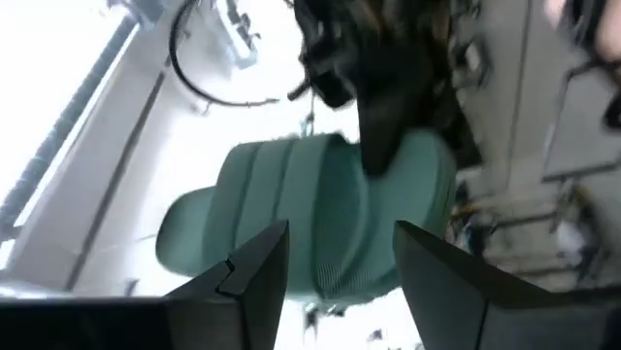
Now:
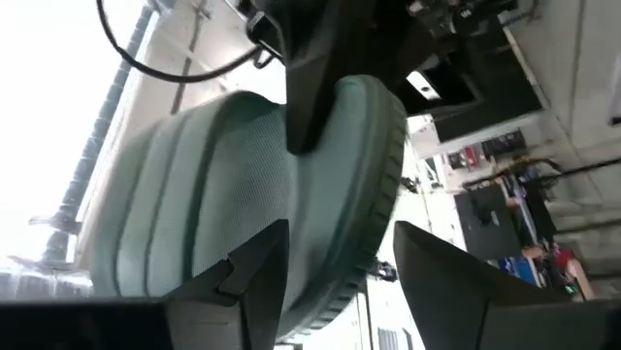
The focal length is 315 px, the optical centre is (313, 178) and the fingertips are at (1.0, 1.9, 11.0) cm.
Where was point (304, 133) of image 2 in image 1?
[381, 161]
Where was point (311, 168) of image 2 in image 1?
[381, 190]
